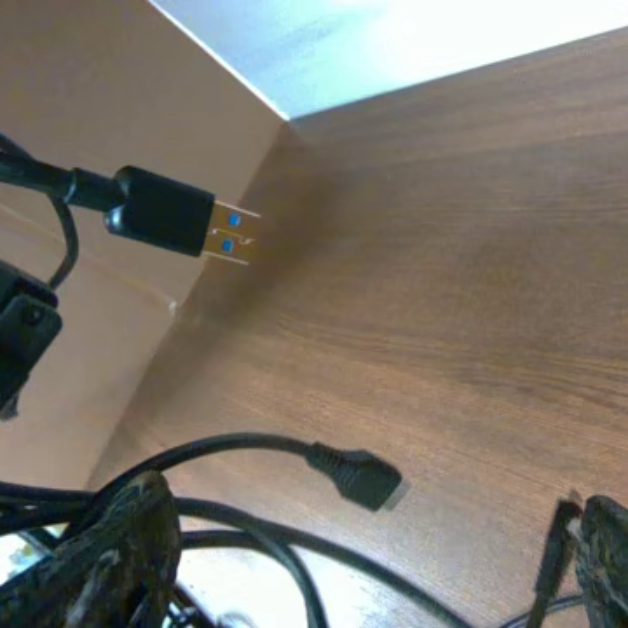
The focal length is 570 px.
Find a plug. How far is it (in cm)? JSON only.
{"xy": [365, 477], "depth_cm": 54.2}
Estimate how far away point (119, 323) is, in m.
0.94
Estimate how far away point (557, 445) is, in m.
0.43
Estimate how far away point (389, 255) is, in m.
0.68
